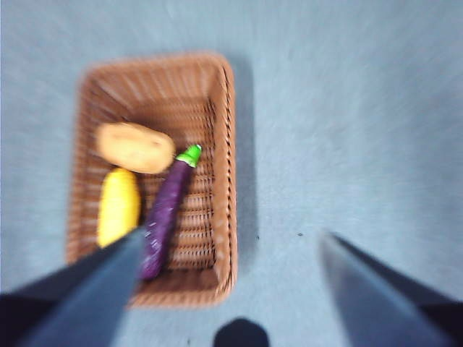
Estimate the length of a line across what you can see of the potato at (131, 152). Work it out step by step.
Physical span ≈ 5.4 cm
Edges: (126, 169), (141, 126)
Apparent span = √((141 − 126)² + (169 − 126)²) = 46 px
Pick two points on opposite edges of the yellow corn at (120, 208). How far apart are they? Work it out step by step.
Physical span ≈ 4.4 cm
Edges: (100, 206), (139, 210)
Apparent span = √((139 − 100)² + (210 − 206)²) = 39 px
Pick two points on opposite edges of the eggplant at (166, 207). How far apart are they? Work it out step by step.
Physical span ≈ 15.5 cm
Edges: (143, 279), (184, 152)
Apparent span = √((184 − 143)² + (279 − 152)²) = 133 px
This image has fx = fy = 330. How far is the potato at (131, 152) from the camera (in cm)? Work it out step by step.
Distance = focal length × physical span ÷ apparent span = 330 × 5.4 ÷ 46 = 38.7 cm
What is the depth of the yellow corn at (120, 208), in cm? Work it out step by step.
Distance = focal length × physical span ÷ apparent span = 330 × 4.4 ÷ 39 = 37.2 cm
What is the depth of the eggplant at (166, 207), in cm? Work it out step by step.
Distance = focal length × physical span ÷ apparent span = 330 × 15.5 ÷ 133 = 38.5 cm
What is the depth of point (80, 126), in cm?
39.3
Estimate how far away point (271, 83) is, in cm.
44.8
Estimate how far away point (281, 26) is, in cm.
46.3
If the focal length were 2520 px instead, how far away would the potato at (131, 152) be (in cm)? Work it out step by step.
Distance = focal length × physical span ÷ apparent span = 2520 × 5.4 ÷ 46 = 295.8 cm
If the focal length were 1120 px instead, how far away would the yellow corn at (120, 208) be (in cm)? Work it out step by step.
Distance = focal length × physical span ÷ apparent span = 1120 × 4.4 ÷ 39 = 126.4 cm
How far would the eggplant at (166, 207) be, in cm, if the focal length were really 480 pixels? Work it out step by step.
Distance = focal length × physical span ÷ apparent span = 480 × 15.5 ÷ 133 = 55.9 cm
